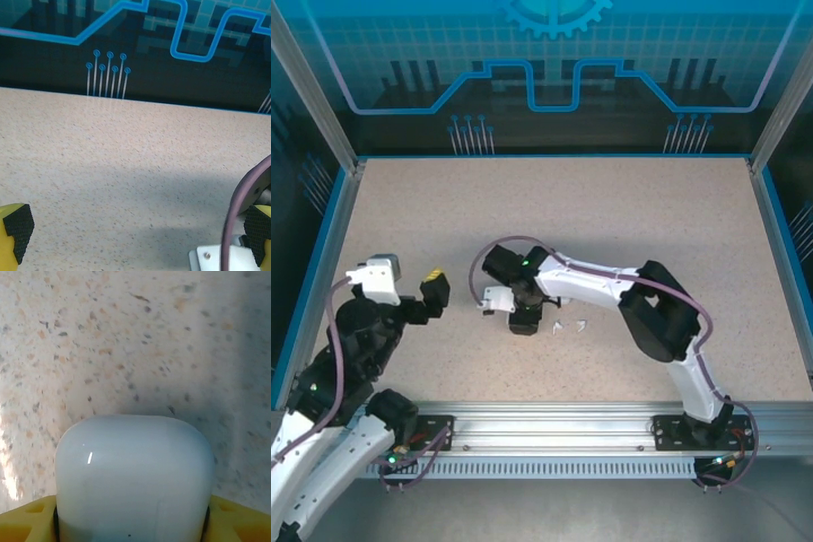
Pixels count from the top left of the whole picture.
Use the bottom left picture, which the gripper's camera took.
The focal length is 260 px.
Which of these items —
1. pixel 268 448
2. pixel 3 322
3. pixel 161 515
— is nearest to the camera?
pixel 161 515

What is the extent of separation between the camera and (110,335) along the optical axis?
3.74 inches

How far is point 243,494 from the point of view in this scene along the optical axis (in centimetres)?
11.8

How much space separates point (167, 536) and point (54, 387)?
0.064 m

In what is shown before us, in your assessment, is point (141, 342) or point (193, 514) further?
point (141, 342)

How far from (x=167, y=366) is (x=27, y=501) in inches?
3.22

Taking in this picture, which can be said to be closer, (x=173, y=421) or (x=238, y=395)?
(x=173, y=421)

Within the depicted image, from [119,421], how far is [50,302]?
0.169 ft

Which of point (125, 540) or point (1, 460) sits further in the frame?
point (1, 460)

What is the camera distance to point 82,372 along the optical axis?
97 millimetres

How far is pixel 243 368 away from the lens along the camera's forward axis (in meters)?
0.102

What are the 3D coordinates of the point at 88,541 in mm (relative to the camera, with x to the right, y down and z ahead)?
(-13, 37, 70)

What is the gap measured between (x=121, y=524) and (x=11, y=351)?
0.070 metres

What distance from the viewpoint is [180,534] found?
2.67 inches

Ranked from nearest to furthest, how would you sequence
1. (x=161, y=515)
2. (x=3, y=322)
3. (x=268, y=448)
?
(x=161, y=515)
(x=3, y=322)
(x=268, y=448)

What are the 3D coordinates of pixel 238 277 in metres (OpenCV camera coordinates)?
(0.036, -0.045, 0.093)

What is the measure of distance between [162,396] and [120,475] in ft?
0.152

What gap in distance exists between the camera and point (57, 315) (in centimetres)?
9.2

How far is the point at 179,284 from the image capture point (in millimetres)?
92

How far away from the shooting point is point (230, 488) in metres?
0.116

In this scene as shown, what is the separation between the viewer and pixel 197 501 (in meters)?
0.066

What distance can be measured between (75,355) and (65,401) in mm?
18

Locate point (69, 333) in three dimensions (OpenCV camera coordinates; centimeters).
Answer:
(-2.4, -2.6, 9.3)
